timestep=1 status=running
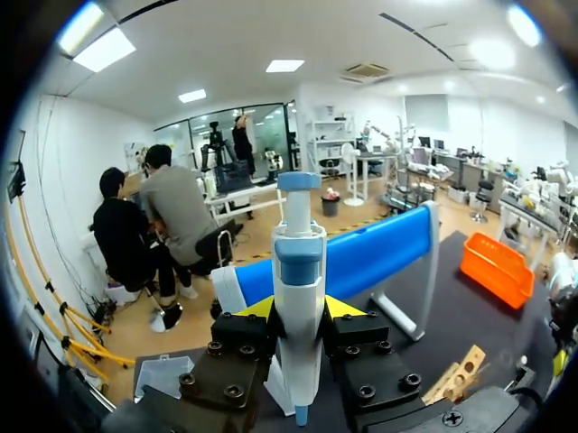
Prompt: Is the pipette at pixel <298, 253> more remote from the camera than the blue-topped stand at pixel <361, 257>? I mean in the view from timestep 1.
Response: no

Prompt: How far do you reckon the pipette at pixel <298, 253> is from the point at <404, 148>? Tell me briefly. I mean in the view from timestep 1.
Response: The distance is about 3.115 metres.

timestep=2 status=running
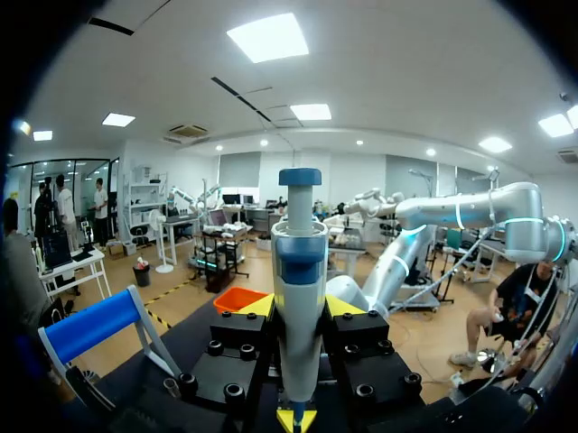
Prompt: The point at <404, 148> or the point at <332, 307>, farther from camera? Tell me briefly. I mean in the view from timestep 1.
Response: The point at <404, 148> is the more distant one.

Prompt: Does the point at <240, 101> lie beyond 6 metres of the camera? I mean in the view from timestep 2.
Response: no

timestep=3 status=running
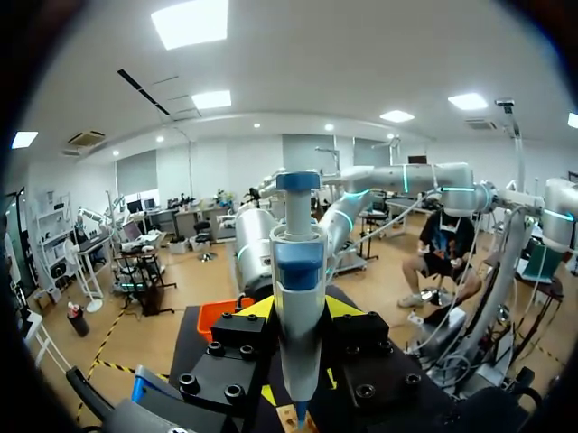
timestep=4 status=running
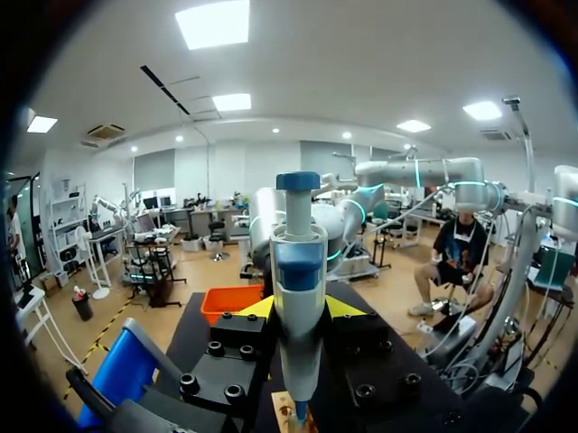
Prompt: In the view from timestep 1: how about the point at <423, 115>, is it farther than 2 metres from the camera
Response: yes

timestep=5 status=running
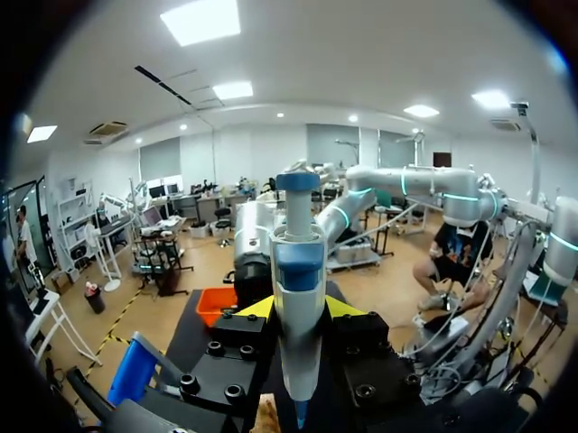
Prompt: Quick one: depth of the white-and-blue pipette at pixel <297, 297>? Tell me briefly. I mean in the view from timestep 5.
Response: 0.082 metres.

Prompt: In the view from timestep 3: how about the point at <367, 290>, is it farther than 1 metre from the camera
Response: yes

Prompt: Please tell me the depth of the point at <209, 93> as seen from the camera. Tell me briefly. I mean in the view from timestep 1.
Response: It's 3.338 metres away.

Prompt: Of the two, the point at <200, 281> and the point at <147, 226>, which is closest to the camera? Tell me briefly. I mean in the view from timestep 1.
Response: The point at <147, 226>, by the look of it.

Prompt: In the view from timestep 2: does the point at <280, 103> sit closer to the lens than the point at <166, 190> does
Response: yes

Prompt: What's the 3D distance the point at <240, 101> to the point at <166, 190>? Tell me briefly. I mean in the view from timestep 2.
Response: approx 3.168 metres

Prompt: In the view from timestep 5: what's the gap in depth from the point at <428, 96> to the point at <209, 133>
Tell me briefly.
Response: Close to 2.425 metres.

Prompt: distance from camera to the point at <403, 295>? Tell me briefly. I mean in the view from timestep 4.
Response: 1.889 metres from the camera.

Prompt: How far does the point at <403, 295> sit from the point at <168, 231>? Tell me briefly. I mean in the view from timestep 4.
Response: My estimate is 2.776 metres.

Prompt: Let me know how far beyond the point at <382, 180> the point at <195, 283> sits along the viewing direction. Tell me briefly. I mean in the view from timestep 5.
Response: by 1.445 metres

